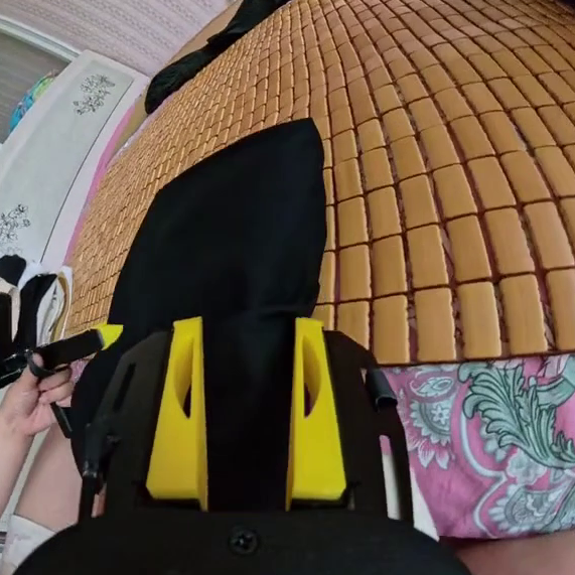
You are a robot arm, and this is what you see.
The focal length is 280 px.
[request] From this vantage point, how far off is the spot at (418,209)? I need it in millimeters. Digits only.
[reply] 167
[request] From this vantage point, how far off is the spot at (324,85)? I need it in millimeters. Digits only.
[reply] 287
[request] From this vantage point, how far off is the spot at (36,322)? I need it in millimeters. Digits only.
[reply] 534
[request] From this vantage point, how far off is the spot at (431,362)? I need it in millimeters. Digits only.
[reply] 135
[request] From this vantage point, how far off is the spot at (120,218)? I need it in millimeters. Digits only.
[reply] 567
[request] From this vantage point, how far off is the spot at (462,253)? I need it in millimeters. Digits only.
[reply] 142
